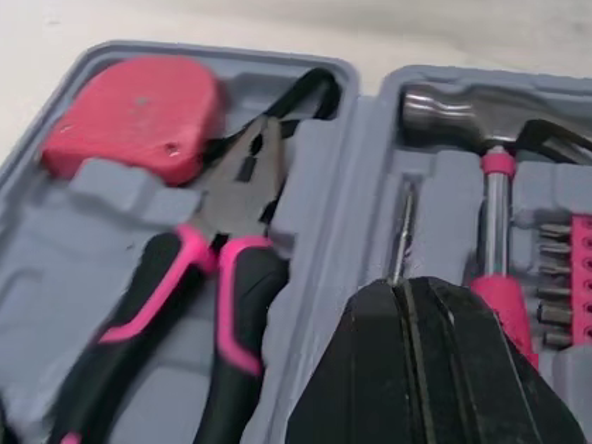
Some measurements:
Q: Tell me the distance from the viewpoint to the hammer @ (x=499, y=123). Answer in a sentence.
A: The z-distance from the camera to the hammer @ (x=499, y=123) is 19.3 cm.
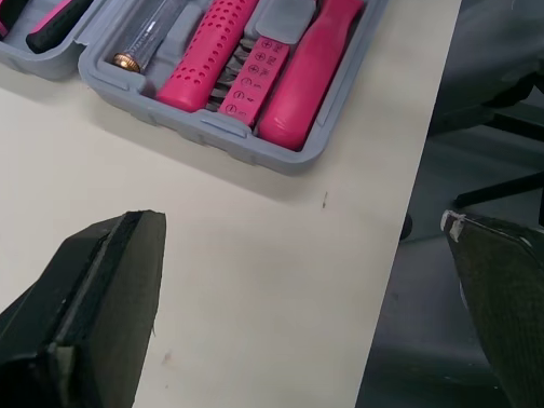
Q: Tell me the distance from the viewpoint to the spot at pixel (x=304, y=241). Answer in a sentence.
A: The z-distance from the camera to the spot at pixel (x=304, y=241) is 18.5 cm.
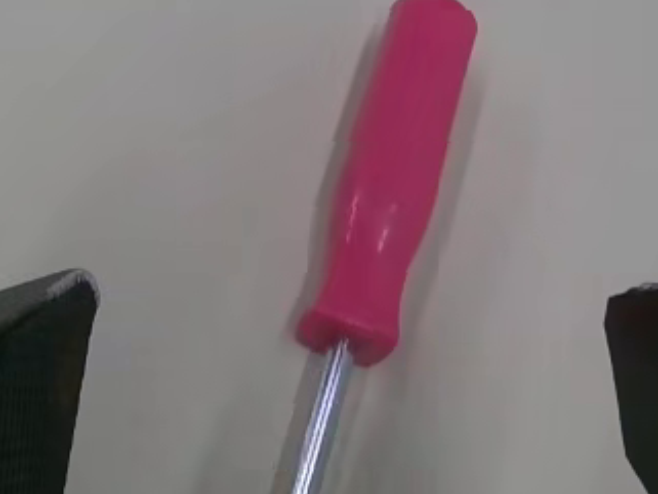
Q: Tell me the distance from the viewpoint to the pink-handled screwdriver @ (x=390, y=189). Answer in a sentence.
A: The z-distance from the camera to the pink-handled screwdriver @ (x=390, y=189) is 15.7 cm.
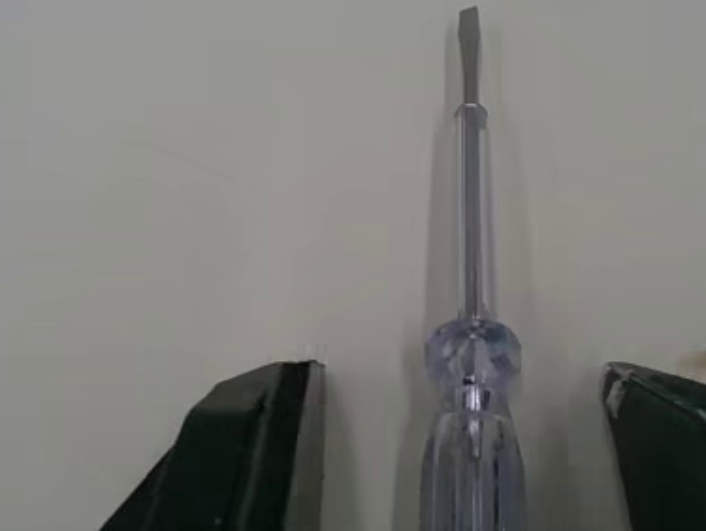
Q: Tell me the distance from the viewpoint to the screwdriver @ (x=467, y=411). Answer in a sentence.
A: The z-distance from the camera to the screwdriver @ (x=467, y=411) is 9.8 cm.
